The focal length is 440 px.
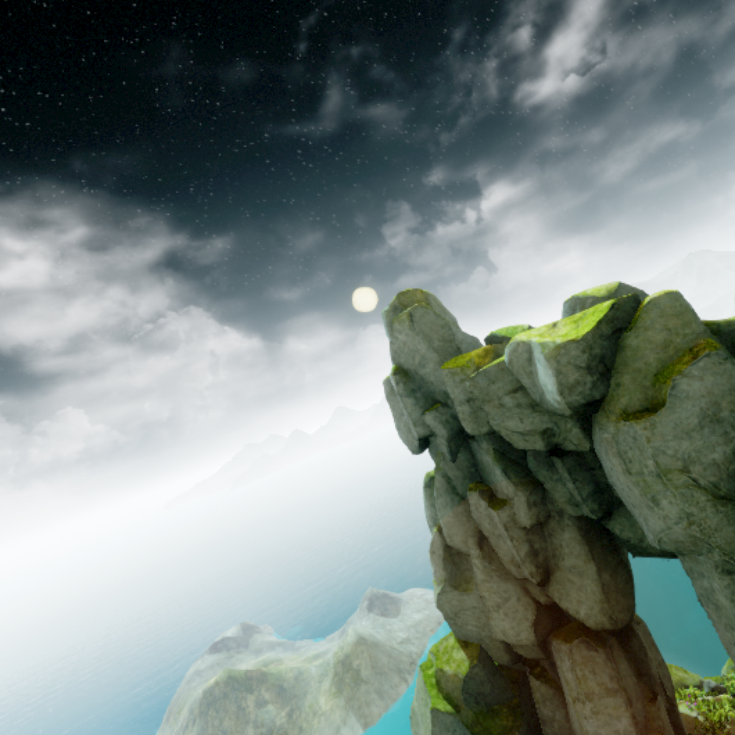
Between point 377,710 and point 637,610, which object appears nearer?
point 377,710

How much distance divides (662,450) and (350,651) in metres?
49.6

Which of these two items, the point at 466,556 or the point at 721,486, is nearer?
the point at 721,486

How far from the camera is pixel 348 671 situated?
153 ft

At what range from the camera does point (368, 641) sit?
1919 inches

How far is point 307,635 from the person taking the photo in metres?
79.5

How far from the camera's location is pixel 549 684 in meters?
16.0

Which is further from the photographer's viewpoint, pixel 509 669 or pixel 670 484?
pixel 509 669

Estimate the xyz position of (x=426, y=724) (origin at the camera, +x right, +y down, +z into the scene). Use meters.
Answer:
(2.25, 13.14, 16.71)

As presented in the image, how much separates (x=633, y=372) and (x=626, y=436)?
1435 mm

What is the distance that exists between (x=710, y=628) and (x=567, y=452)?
47624 mm

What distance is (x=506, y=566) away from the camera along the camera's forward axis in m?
15.4

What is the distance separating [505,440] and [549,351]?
5101mm

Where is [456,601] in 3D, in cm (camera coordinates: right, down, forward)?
(351, 897, 1722)

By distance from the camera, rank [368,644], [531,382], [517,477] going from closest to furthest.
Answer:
[531,382] → [517,477] → [368,644]

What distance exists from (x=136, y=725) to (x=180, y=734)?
41.6 m

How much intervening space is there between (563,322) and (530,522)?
6.61 metres

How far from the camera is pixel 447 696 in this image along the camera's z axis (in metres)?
17.0

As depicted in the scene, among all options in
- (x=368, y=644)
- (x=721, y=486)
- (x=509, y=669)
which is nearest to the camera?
(x=721, y=486)

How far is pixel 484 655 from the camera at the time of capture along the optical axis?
57.5 feet

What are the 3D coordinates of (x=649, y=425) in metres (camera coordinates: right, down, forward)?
(5.66, 1.15, 8.61)

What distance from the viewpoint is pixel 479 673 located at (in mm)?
17144

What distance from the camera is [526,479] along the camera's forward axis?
14040mm
